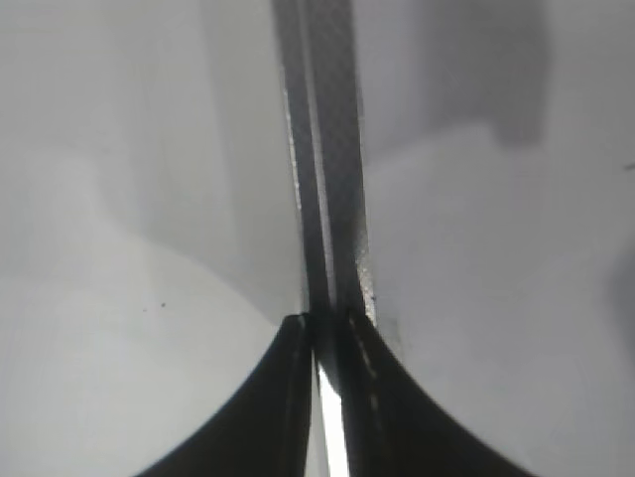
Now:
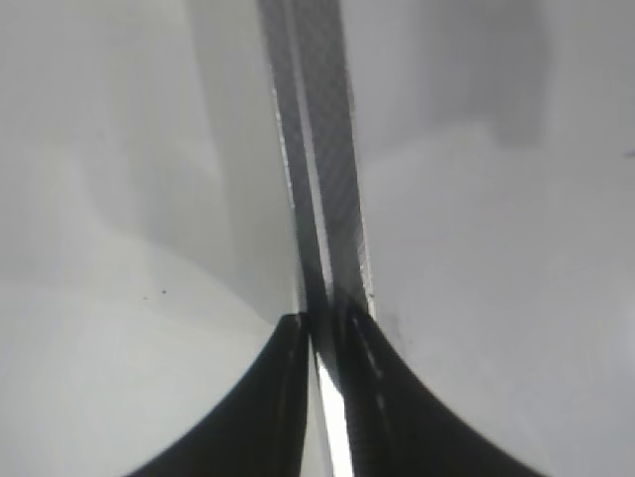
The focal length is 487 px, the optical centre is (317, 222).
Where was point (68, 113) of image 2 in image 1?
[73, 128]
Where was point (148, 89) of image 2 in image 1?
[152, 106]
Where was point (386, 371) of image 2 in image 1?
on the gripper
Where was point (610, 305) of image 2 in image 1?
[601, 324]
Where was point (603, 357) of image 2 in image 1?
[594, 375]
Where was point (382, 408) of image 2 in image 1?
on the gripper
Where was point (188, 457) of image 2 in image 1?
on the gripper
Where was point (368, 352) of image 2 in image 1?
on the gripper
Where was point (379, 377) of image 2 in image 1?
on the gripper
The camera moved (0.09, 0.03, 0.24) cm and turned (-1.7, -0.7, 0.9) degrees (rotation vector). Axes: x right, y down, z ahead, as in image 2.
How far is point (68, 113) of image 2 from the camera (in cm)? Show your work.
Match in image 1: (73, 128)
Lens distortion: small
Corrected for the turn = (73, 128) rotated by (1.7, 0.7, -0.9) degrees = (77, 117)
Shift in x = 77 - 68 = 9 px, too small to triangulate
Depth: about 11.8 cm
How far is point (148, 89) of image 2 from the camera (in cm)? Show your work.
Match in image 1: (152, 106)
Lens distortion: small
Corrected for the turn = (152, 106) rotated by (1.7, 0.7, -0.9) degrees = (155, 94)
Shift in x = 155 - 148 = 7 px, too small to triangulate
Depth: about 11.7 cm
